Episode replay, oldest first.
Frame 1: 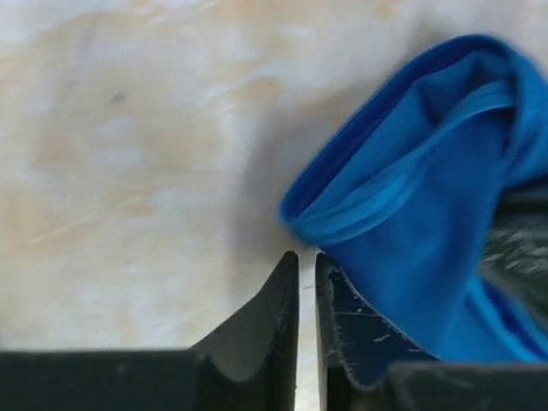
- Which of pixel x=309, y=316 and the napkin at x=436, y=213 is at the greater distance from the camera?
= napkin at x=436, y=213
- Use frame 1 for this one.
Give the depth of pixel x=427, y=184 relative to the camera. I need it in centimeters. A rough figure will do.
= 14
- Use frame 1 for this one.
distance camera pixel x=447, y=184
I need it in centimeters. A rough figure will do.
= 14
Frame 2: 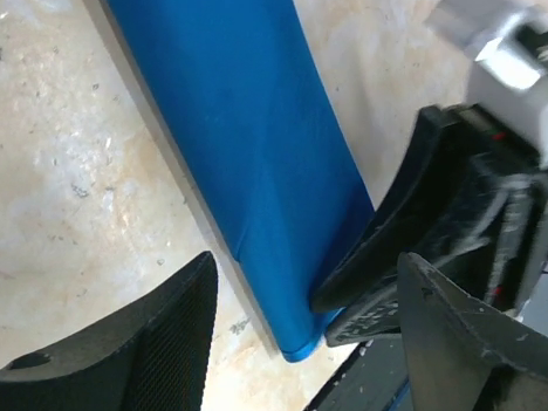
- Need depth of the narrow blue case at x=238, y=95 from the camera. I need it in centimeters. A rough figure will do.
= 21
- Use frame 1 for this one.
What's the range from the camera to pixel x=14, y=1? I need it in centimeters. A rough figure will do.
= 12
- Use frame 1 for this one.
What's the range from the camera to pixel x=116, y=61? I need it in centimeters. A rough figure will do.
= 13
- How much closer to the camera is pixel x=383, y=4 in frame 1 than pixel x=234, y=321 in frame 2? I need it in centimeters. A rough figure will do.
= 12
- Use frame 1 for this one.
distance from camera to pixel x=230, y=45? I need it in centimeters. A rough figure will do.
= 13
